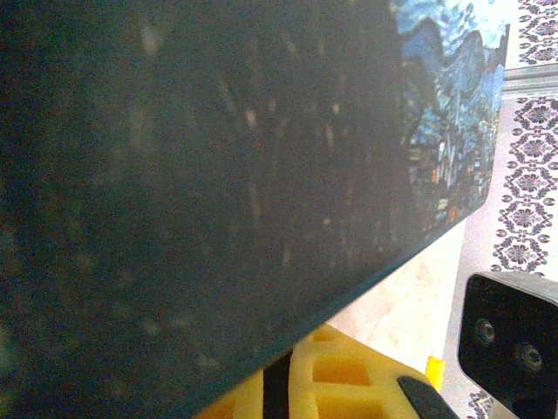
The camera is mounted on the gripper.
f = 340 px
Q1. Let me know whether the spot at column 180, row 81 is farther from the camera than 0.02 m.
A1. Yes.

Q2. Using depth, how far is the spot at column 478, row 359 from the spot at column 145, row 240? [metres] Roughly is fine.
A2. Approximately 0.15 m.

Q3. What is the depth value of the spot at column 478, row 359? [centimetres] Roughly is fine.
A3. Approximately 13 cm.

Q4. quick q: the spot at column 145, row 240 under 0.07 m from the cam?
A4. Yes.

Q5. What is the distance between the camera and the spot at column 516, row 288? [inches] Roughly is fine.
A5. Approximately 5 in.

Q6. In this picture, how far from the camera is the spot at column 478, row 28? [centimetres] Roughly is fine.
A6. Approximately 9 cm.

